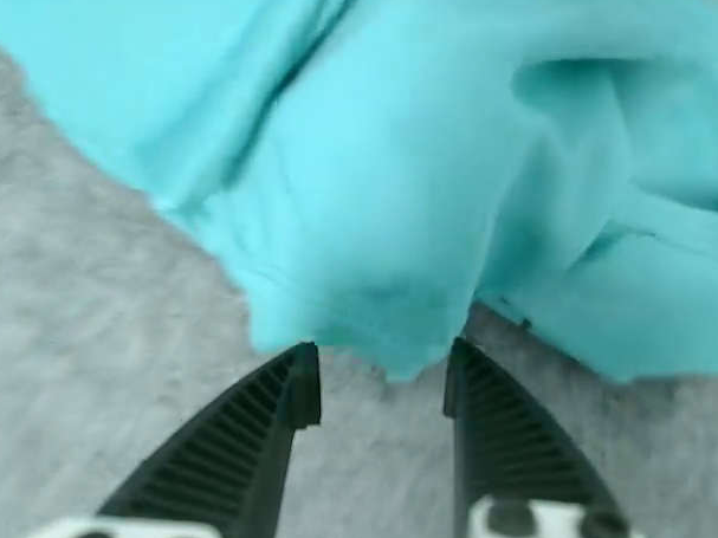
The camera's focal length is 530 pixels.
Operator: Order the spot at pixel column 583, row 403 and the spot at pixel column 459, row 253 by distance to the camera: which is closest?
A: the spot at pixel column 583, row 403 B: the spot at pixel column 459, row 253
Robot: B: the spot at pixel column 459, row 253
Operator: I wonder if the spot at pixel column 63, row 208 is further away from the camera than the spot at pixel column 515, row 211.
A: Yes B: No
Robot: A: Yes
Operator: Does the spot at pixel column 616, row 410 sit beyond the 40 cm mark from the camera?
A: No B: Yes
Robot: A: No
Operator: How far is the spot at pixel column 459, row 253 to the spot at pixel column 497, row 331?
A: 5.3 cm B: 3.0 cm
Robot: A: 5.3 cm
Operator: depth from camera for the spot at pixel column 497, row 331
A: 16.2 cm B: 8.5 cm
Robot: A: 16.2 cm
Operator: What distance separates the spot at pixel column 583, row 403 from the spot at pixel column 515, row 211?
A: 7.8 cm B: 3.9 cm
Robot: A: 7.8 cm
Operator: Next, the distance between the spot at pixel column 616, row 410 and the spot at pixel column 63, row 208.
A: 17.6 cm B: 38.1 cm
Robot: A: 17.6 cm
